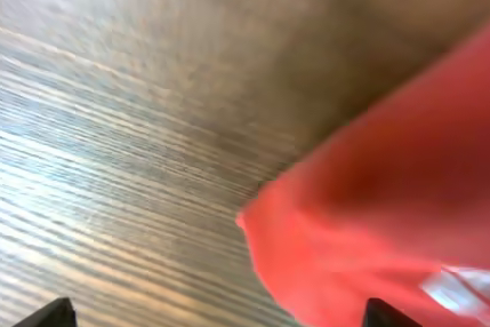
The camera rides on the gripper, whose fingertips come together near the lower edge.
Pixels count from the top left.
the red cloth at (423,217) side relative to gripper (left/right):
Right.
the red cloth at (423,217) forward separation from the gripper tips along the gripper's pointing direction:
55 millimetres.
